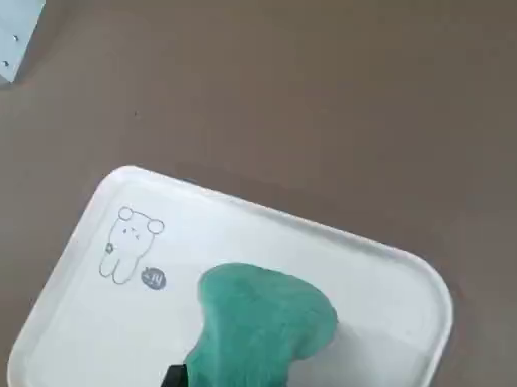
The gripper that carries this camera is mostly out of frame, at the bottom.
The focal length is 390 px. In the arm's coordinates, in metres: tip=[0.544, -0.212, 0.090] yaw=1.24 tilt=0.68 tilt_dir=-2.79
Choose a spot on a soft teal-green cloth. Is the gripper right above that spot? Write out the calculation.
Soft teal-green cloth: pixel (267, 318)
Going straight down, the gripper lands at: (219, 381)
Gap right in the image ~ 0.023 m
Gap up in the image ~ 0.023 m
Image right, in the arm's axes = (cos(yaw), sin(yaw)) = (cos(1.24), sin(1.24)) = (0.325, 0.946)
Image up, in the arm's axes = (-sin(yaw), cos(yaw)) = (-0.946, 0.325)
Move = gap right * image right + gap up * image up = 0.023 * (0.325, 0.946) + 0.023 * (-0.946, 0.325) = (-0.014, 0.029) m
New position = tip + move = (0.544, -0.212) + (-0.014, 0.029) = (0.530, -0.183) m
Length of the move = sqrt((-0.014)**2 + 0.029**2) = 0.032 m
Lined up (within 0.02 m)? 0.032 >= 0.02, so no
